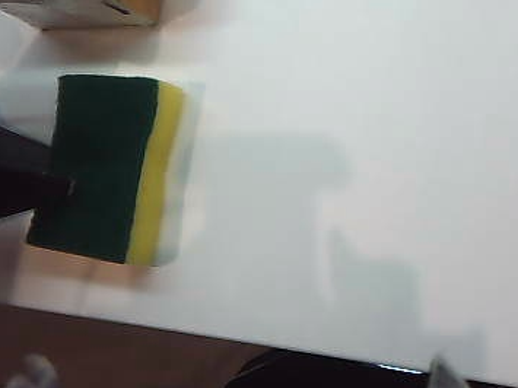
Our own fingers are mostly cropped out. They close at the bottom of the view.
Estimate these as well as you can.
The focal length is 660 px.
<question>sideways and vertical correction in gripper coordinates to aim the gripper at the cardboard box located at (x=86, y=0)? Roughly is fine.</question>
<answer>12 cm left / 6 cm down</answer>
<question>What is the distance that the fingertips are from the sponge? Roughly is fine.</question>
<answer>30 cm</answer>
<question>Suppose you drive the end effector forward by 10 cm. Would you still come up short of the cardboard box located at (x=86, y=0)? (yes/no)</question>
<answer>yes</answer>
